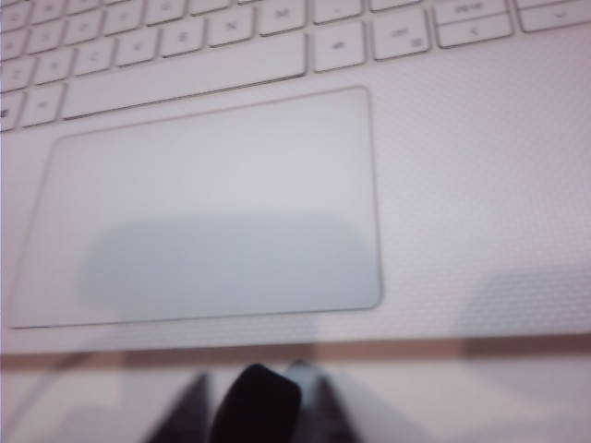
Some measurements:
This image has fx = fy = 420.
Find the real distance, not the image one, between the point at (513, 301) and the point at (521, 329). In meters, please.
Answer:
0.006 m
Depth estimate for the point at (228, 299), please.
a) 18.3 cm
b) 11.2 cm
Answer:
b
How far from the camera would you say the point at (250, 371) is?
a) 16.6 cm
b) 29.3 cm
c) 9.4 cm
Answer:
c
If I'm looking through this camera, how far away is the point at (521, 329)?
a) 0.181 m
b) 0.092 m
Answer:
b
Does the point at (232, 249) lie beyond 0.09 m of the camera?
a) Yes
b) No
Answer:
a
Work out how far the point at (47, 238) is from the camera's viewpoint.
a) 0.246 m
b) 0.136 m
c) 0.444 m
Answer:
b
